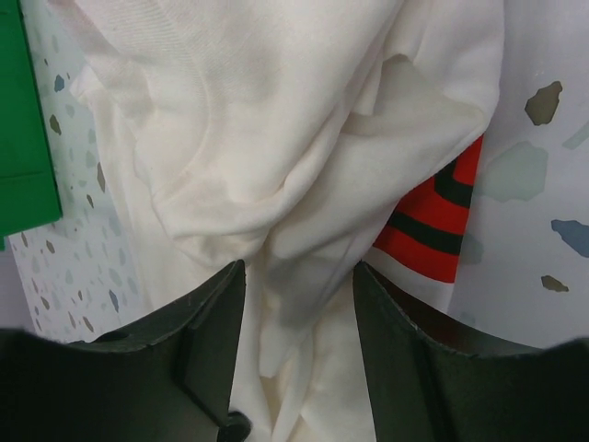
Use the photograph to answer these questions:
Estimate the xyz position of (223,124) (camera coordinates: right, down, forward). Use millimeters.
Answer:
(-27, -34, 122)

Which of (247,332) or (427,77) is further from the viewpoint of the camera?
(247,332)

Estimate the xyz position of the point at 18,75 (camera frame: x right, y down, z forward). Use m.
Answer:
(-0.225, -0.120, 0.284)

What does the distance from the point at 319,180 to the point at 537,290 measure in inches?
3.30

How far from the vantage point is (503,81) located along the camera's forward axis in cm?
11.3

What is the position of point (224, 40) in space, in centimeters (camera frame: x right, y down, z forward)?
(-2.1, -5.0, 9.5)

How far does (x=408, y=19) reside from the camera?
0.090 metres

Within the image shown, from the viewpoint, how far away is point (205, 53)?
0.326ft

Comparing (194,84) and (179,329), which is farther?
(194,84)

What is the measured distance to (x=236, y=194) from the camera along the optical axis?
13.5cm

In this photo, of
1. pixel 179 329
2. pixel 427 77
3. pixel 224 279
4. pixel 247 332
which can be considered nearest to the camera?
pixel 179 329

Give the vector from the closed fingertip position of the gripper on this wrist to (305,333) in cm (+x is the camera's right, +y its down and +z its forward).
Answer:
(0.3, 2.8, 0.7)

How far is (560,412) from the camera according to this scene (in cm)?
3.6

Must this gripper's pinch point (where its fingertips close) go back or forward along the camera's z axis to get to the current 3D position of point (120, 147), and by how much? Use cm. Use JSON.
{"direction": "forward", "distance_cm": 6.7}

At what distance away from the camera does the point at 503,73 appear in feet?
0.368

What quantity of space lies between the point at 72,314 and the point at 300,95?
412 mm

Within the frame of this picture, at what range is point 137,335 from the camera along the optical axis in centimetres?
7.3

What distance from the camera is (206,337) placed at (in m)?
0.089

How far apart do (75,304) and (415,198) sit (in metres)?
0.391

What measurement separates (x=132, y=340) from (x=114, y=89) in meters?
0.100

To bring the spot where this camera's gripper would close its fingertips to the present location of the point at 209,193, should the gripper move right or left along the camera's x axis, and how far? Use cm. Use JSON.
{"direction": "left", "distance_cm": 3.4}

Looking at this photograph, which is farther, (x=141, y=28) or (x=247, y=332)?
(x=247, y=332)

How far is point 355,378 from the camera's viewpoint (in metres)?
0.165

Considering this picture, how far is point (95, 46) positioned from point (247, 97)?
0.052 meters

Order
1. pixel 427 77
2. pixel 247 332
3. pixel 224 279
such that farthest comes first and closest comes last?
pixel 247 332 > pixel 224 279 > pixel 427 77

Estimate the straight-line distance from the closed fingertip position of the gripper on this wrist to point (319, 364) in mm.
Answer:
48

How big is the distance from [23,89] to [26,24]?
1.95 inches
